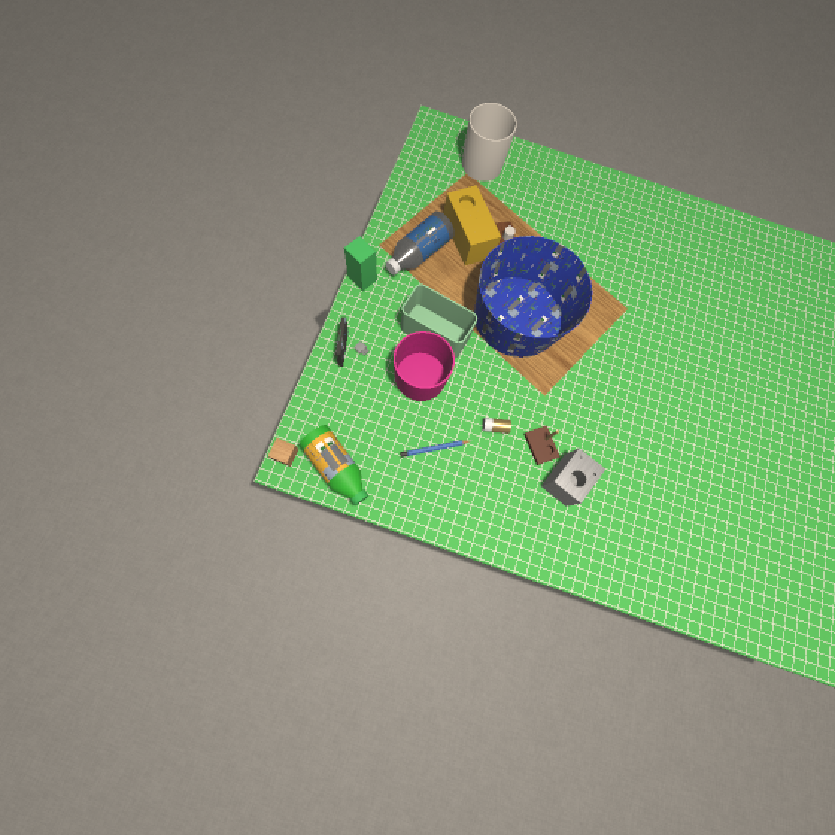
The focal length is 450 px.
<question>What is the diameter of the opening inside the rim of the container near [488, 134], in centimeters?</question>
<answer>9.3 centimetres.</answer>
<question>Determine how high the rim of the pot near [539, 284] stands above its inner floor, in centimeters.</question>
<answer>11.6 centimetres.</answer>
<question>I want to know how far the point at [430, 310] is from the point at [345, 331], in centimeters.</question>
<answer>18.5 centimetres.</answer>
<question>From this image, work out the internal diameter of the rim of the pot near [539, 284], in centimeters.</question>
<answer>20.5 centimetres.</answer>
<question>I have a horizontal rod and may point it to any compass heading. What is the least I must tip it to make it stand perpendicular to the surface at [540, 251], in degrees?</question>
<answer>6 degrees.</answer>
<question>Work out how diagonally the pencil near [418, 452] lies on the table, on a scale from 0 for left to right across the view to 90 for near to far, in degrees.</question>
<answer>12 degrees.</answer>
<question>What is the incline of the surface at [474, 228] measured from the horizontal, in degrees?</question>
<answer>1 degree.</answer>
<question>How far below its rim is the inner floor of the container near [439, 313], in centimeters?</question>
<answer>7.2 centimetres.</answer>
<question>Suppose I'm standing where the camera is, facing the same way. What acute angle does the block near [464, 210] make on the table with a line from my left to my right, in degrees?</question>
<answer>69 degrees.</answer>
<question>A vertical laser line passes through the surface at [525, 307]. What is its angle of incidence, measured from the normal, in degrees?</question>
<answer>0 degrees.</answer>
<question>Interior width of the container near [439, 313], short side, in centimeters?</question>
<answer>6.7 centimetres.</answer>
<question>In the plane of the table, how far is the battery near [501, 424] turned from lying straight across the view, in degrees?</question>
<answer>5 degrees.</answer>
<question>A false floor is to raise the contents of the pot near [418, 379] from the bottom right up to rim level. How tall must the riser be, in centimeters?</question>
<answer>8.1 centimetres.</answer>
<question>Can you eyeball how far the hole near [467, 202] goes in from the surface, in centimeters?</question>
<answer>1.3 centimetres.</answer>
